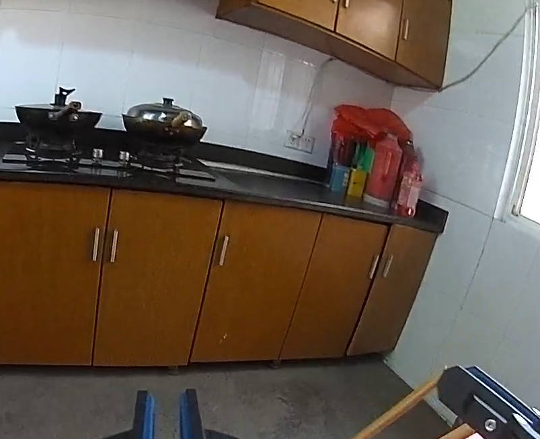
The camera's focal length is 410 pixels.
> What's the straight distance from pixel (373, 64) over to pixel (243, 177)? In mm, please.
Close to 943 millimeters.
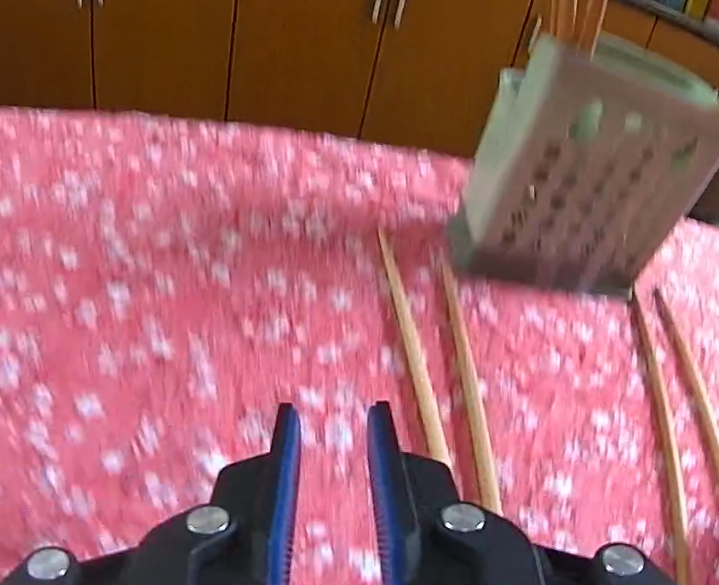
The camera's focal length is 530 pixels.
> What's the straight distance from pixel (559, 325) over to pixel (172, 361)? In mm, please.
Close to 207 millimeters.
